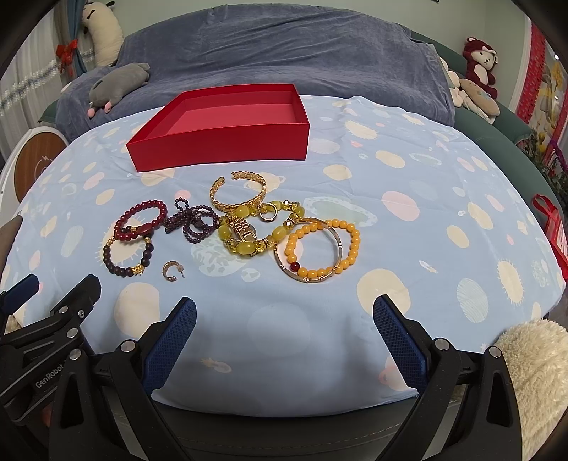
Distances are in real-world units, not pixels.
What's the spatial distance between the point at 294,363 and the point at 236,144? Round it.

23 cm

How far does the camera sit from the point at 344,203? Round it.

22 cm

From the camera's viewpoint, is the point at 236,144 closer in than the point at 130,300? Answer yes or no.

No

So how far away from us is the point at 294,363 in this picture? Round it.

13 cm

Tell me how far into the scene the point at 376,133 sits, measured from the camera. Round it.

34 cm

